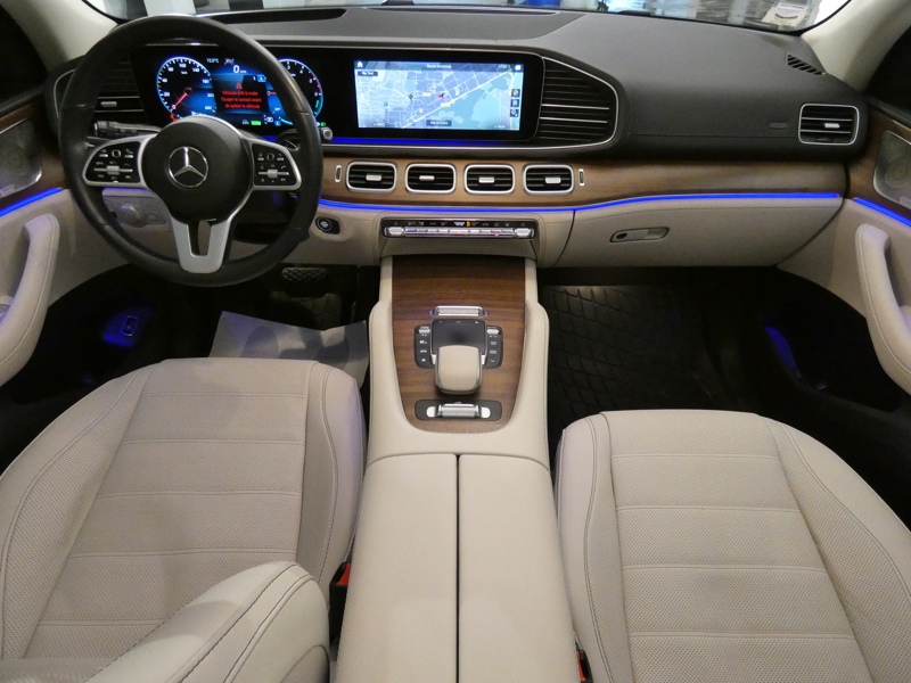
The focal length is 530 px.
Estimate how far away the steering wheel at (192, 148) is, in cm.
79.6
